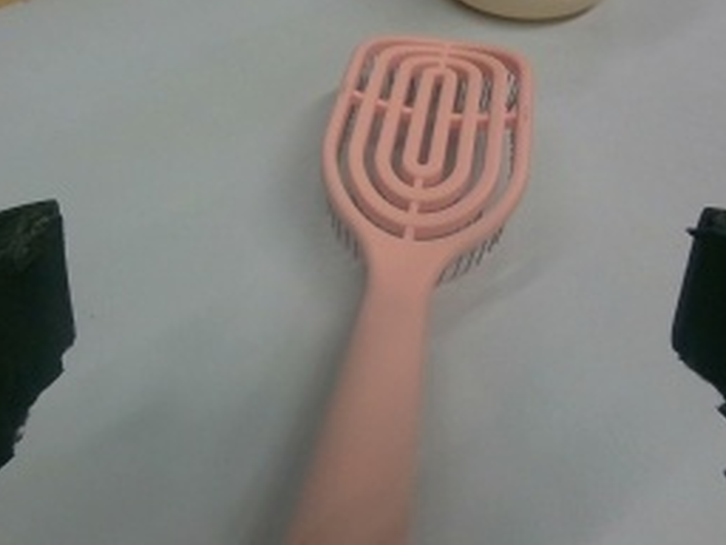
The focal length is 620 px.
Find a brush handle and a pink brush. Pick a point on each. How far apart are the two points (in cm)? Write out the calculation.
Brush handle: pixel (358, 492), depth: about 14.7 cm
Pink brush: pixel (429, 126), depth: about 23.7 cm
Difference in the image plane: about 10.5 cm
Depth difference = 23.7 - 14.7 = 9.0 cm
Straight-line distance = sqrt(difference in the image plane^2 + depth difference^2) = sqrt(10.5^2 + 9.0^2) = 13.8 cm
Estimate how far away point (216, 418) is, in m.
0.195
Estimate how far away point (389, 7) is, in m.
0.335
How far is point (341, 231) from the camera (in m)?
0.224
